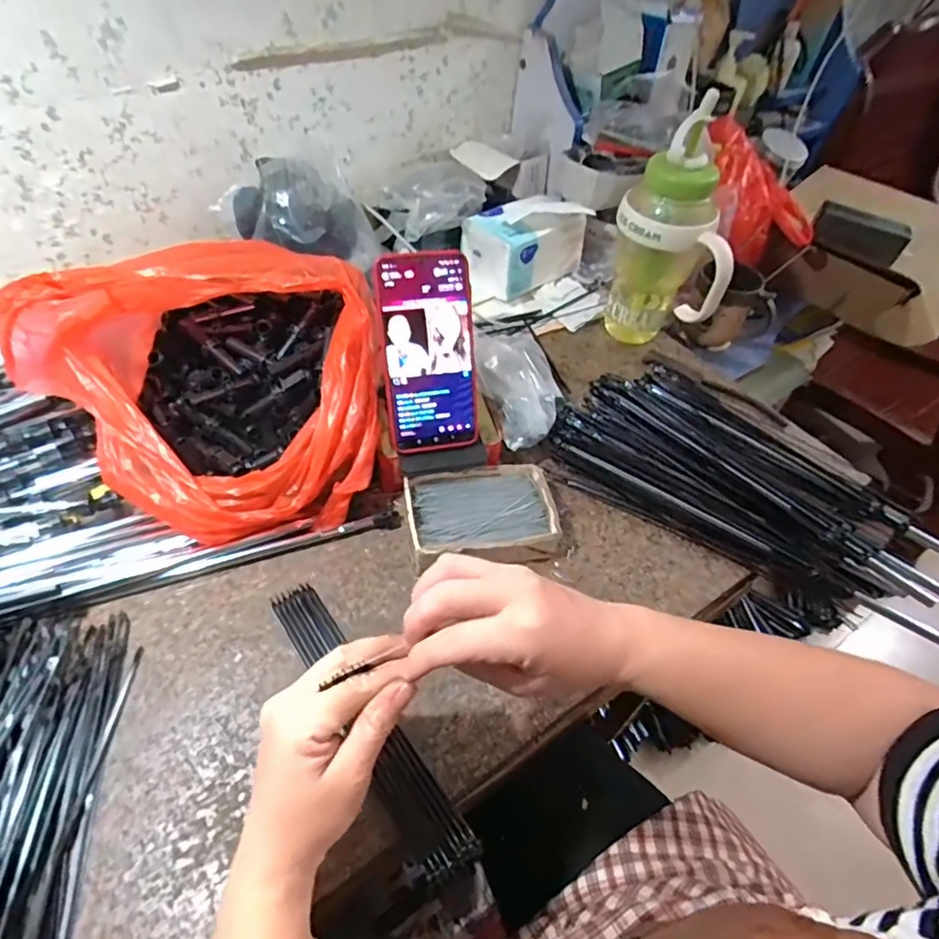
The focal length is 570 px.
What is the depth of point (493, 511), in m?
0.493
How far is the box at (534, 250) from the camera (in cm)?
74.2
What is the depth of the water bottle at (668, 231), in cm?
63.3
